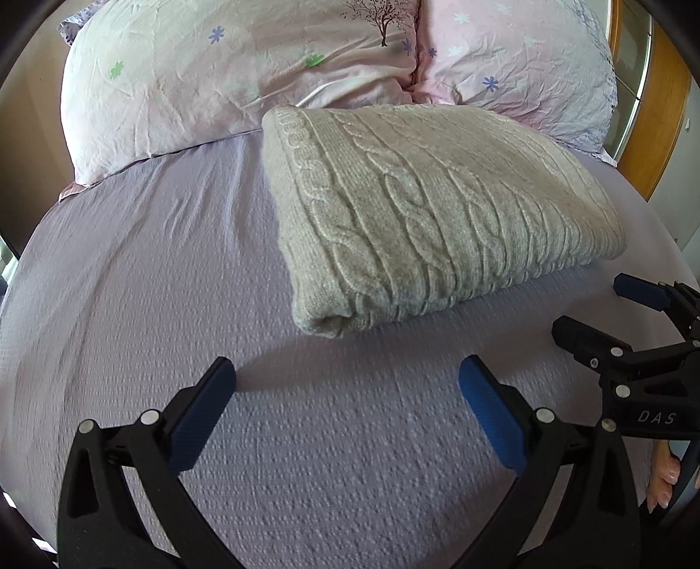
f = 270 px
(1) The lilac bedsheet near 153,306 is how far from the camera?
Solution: 13 cm
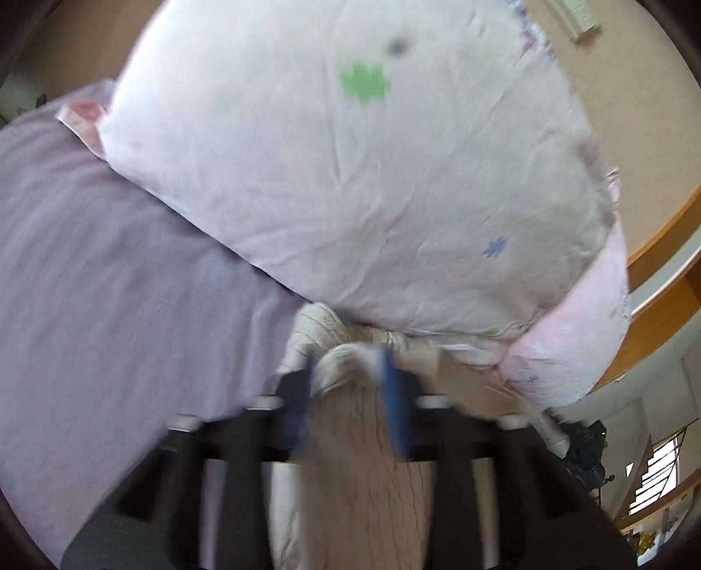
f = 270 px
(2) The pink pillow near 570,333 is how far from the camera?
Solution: 34 cm
